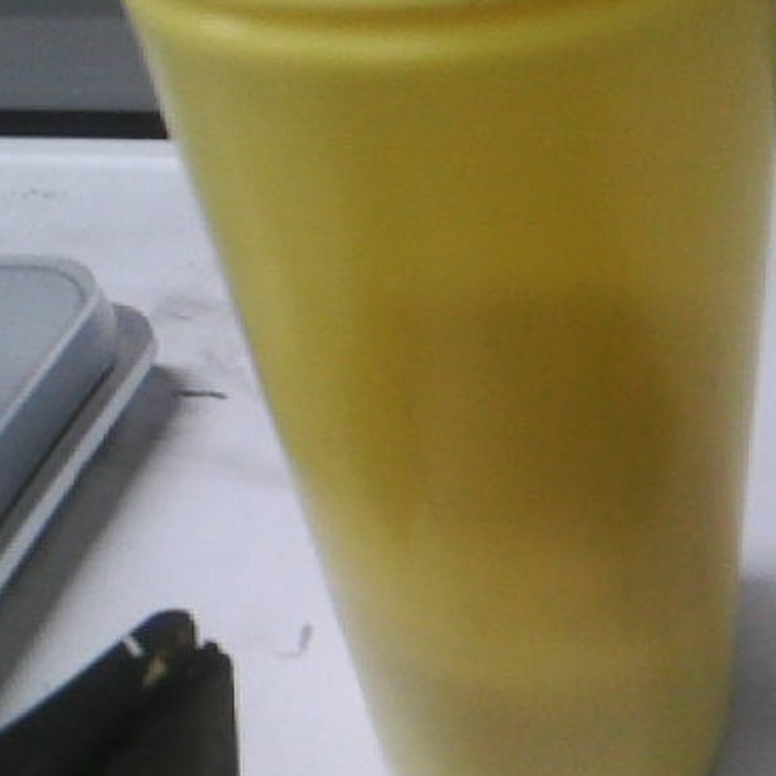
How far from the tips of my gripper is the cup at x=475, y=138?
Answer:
The fingertips are 6.3 cm from the cup at x=475, y=138.
